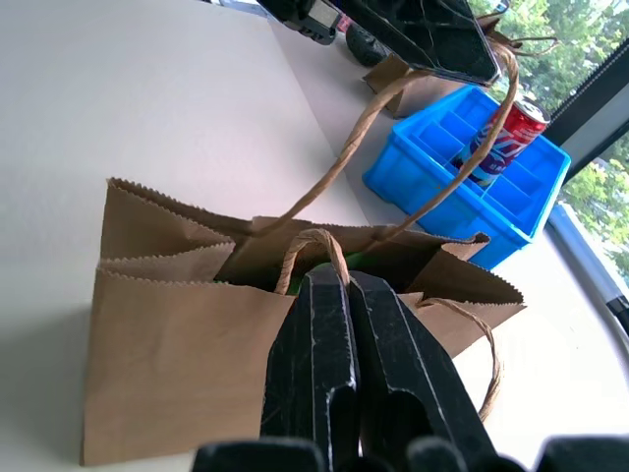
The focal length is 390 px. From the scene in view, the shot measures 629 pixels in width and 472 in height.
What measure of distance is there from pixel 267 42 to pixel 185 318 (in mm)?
551

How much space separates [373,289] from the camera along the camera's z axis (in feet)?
0.257

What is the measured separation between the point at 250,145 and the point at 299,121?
0.092 meters

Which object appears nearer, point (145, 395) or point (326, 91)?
point (145, 395)

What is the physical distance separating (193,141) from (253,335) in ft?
0.986

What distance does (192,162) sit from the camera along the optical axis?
1.180 feet

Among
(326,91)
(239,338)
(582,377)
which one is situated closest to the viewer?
(239,338)

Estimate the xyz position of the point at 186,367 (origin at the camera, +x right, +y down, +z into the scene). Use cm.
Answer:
(-4.2, 4.5, 13.3)

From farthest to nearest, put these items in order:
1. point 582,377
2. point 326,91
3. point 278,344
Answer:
point 326,91, point 582,377, point 278,344

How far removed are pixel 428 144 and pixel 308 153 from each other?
188 mm

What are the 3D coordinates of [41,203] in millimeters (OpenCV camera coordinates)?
(-192, -24, 275)

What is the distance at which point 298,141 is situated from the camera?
1.461 ft

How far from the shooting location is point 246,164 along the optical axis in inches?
15.23

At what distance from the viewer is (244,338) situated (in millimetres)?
122

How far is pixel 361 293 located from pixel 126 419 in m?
0.136

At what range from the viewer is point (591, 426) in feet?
1.170

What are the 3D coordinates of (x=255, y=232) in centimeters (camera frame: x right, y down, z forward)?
(-1.9, -0.1, 13.3)

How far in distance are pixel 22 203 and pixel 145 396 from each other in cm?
20.5

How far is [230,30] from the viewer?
0.543 m

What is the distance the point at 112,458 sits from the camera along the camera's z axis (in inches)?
7.51

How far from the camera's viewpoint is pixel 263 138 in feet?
1.395

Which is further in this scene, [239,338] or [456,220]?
[456,220]

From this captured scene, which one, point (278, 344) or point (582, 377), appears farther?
point (582, 377)
